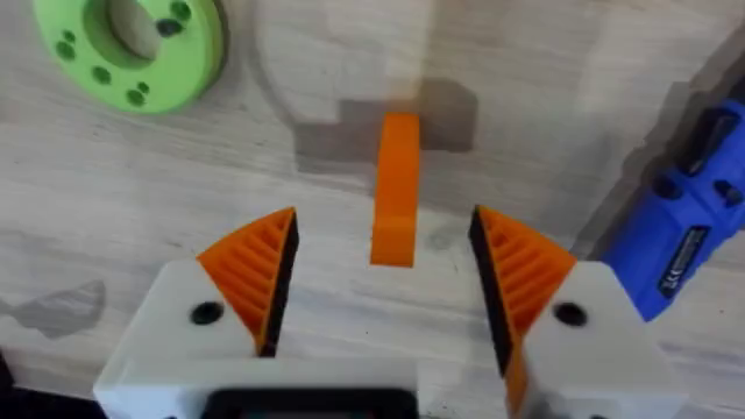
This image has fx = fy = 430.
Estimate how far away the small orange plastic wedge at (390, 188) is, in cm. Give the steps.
Real size: about 1.9 cm
Endpoints: (376, 188), (416, 190)
Size in pixels = sqrt((416 - 376)^2 + (190 - 188)^2) = 40 px
Distance from the camera = focal length * real size / size in pixels = 430 * 1.9 / 40 = 20.4 cm
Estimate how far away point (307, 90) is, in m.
0.238
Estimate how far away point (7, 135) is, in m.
0.268
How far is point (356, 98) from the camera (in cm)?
23.9
